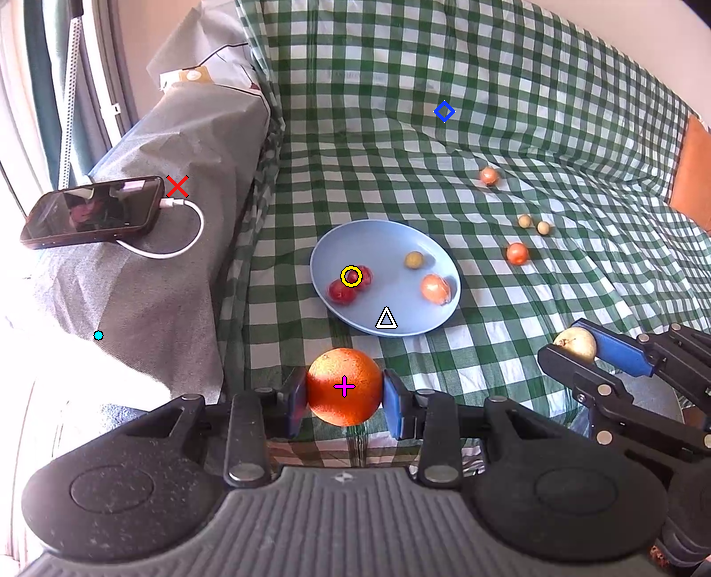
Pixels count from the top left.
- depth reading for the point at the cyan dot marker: 18.8 cm
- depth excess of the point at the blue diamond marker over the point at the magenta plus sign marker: 51.4 cm
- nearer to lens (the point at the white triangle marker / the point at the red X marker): the point at the red X marker
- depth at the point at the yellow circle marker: 40.1 cm
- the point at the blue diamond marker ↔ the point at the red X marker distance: 60.8 cm
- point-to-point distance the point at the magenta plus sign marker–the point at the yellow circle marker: 27.9 cm
